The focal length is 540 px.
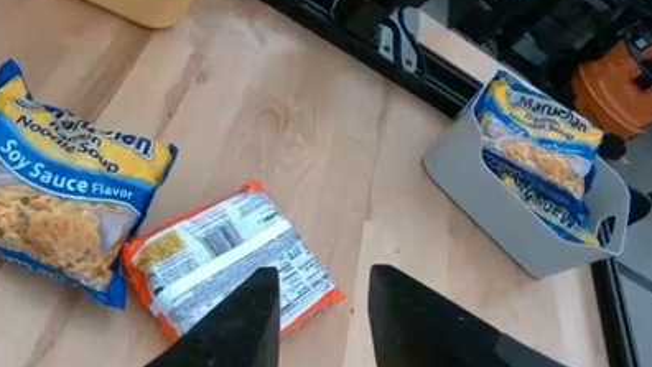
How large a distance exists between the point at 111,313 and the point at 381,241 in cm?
24.1

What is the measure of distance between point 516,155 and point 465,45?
276 mm

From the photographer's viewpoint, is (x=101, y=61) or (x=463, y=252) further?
(x=463, y=252)

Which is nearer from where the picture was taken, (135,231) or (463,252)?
(135,231)

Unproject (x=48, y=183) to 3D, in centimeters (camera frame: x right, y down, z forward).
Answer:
(-15.5, 0.0, 28.2)

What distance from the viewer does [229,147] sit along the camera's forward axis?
431mm

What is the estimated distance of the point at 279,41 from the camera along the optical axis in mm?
541

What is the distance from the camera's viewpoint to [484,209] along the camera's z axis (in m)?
0.54

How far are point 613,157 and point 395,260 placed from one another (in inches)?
108.57

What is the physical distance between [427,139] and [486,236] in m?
0.12

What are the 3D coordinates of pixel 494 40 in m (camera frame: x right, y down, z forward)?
(0.868, -0.744, 2.884)

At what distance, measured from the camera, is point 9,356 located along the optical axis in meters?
0.27

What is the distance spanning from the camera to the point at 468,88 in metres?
0.66

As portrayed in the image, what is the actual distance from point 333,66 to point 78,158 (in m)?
0.33

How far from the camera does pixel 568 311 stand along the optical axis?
1.848 ft

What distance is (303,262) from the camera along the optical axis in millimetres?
374

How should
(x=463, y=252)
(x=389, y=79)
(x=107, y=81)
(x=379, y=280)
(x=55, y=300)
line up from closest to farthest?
1. (x=379, y=280)
2. (x=55, y=300)
3. (x=107, y=81)
4. (x=463, y=252)
5. (x=389, y=79)

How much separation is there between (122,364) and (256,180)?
18.1 centimetres

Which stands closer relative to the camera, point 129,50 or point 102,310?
point 102,310

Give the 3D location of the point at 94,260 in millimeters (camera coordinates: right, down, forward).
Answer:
(-130, 44, 287)

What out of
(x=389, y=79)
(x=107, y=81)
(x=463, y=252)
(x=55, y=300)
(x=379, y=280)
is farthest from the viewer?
(x=389, y=79)

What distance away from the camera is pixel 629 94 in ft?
8.79

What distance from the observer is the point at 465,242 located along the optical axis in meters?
0.53
